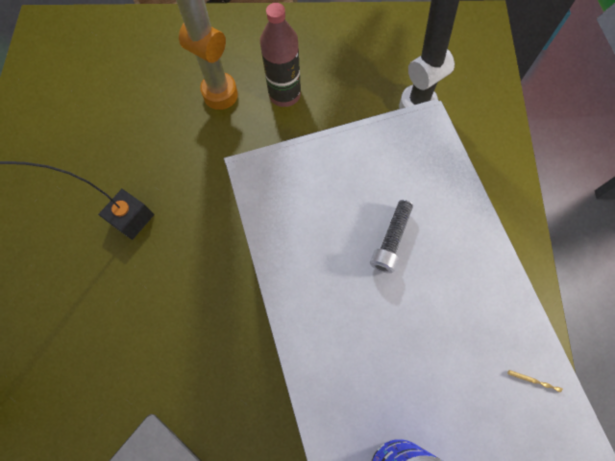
Q: between the bolt at (x=392, y=239) and the bottle at (x=281, y=58) which is further from camera
A: The bottle, by depth.
Q: Out of point (x=258, y=286) and point (x=77, y=63), which is closer in?
A: That's point (x=258, y=286).
Q: What's the depth to point (x=372, y=193)?
A: About 55.9cm from the camera.
Q: does point (x=412, y=367) exceed 60cm in distance from the camera
A: Nope.
